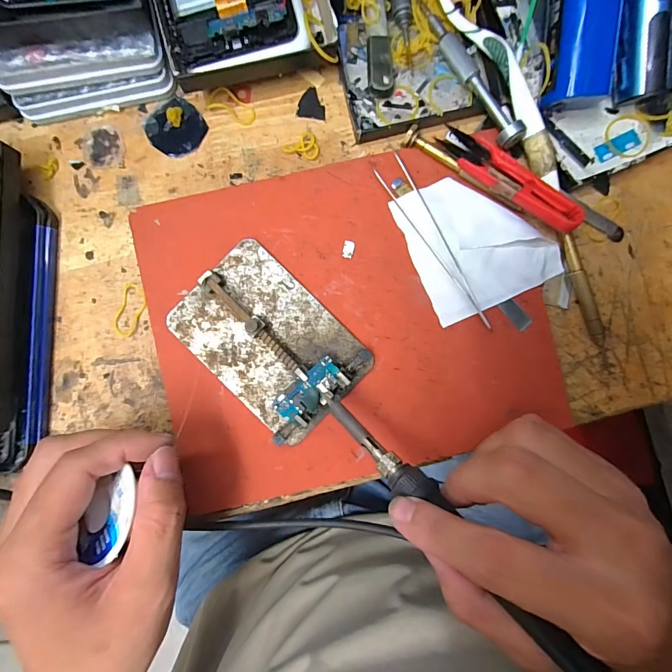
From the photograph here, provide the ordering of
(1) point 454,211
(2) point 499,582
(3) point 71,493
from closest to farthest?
1. (2) point 499,582
2. (3) point 71,493
3. (1) point 454,211

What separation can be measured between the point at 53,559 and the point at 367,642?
0.652ft

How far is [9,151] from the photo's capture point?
0.232 meters

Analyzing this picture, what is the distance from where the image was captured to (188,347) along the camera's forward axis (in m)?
0.251

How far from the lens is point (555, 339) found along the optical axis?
263 mm

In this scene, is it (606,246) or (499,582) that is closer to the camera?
(499,582)

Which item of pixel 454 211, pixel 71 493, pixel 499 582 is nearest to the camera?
pixel 499 582

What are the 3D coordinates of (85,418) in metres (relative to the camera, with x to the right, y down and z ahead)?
(-0.166, 0.054, 0.258)

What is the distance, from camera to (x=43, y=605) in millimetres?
160

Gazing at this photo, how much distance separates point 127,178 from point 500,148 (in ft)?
0.799

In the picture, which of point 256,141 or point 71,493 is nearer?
point 71,493

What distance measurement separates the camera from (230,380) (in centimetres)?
25.1

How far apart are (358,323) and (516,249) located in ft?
0.377

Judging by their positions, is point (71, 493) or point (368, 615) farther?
point (368, 615)

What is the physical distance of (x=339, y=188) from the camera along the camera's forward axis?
259mm

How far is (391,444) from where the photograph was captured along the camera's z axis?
0.257 metres

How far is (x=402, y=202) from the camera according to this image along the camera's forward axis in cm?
25.6

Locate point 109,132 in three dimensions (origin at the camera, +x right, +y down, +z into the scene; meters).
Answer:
(-0.150, -0.135, 0.260)

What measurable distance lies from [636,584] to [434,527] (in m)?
0.070

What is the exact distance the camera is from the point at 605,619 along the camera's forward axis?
0.133 m

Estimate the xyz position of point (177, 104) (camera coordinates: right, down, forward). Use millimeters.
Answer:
(-105, -154, 260)

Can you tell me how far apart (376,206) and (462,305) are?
8.6 centimetres

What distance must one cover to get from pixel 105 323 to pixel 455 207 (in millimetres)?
243
